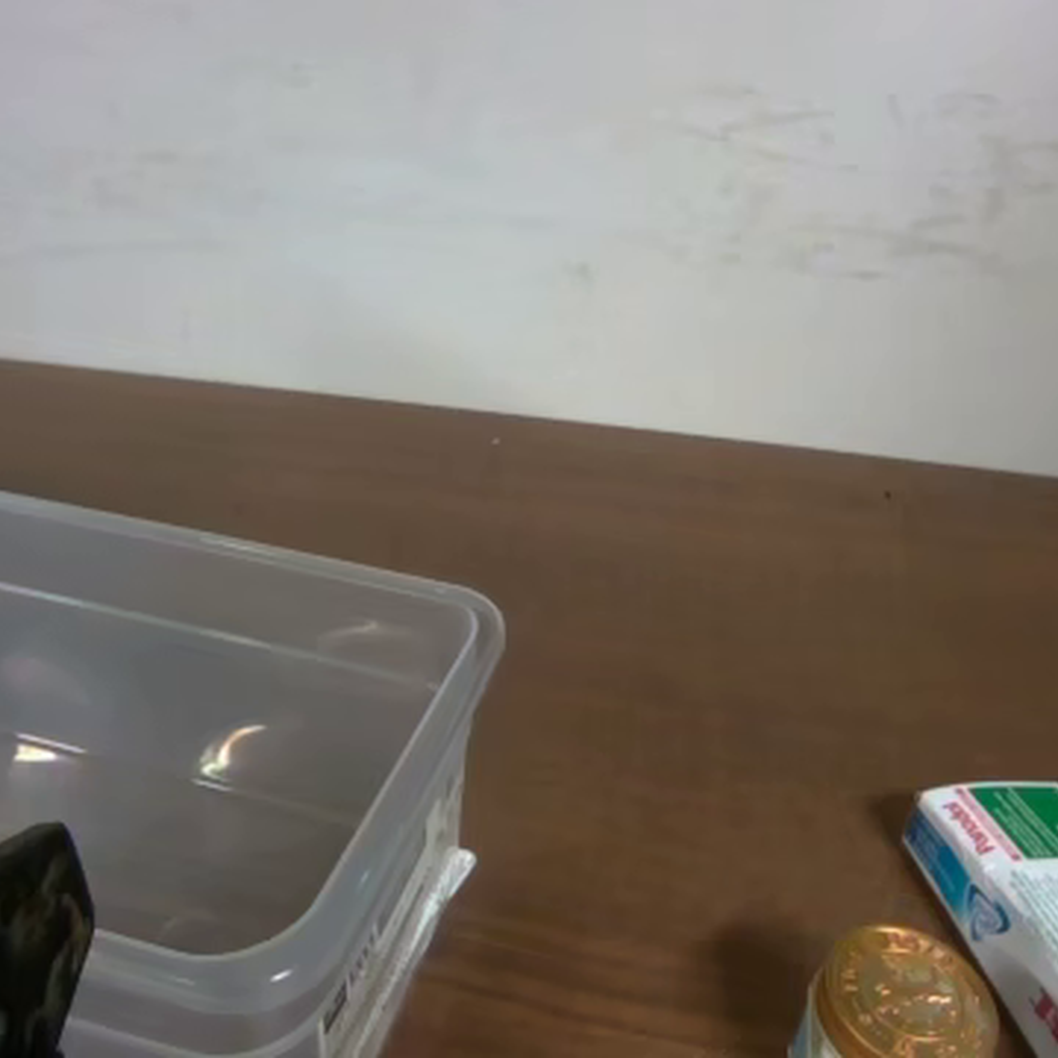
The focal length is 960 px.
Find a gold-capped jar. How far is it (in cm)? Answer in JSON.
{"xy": [900, 1003], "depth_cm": 21.9}
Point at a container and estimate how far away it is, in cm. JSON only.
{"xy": [195, 692], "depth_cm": 30.7}
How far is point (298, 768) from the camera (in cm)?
30.9
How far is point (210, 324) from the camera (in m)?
0.648
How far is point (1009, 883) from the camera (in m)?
0.276
